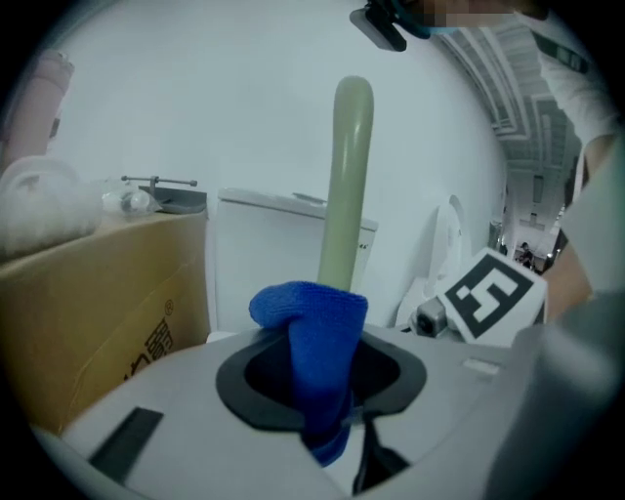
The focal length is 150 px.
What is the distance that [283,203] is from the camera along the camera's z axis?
0.868ft

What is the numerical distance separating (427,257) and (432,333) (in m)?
0.908

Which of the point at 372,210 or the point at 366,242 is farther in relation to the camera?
the point at 372,210

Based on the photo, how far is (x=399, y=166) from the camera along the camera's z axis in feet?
1.811

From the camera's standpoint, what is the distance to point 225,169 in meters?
0.389

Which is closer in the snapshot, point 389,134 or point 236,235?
point 236,235

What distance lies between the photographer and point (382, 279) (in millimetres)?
701

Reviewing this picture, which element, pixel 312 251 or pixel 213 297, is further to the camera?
pixel 213 297

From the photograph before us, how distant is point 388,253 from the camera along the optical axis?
66.2 cm

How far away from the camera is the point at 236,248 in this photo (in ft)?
0.882

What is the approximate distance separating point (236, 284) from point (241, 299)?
0.038 meters

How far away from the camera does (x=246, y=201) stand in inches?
9.72

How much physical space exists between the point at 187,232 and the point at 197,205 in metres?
0.107

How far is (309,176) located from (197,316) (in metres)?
0.581

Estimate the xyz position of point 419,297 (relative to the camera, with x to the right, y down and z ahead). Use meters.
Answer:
(0.588, 0.269, 0.697)

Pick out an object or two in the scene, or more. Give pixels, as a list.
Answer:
- blue cloth [312,317]
- pale green brush [351,177]

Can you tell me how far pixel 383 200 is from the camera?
575mm

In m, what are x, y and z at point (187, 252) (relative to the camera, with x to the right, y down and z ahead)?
(-0.323, 0.008, 0.307)
